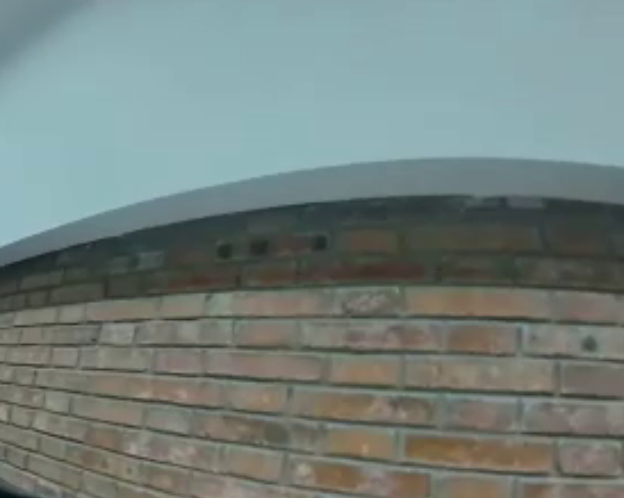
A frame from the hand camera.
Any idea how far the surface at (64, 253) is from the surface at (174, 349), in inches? roughly 20.8 in
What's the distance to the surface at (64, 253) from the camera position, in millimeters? About 860 mm.
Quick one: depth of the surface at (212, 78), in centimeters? Around 74.3 cm.
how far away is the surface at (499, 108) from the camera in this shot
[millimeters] Depth: 541 mm.
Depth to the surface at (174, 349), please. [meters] 0.637 m, roughly.
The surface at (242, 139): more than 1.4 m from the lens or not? No.
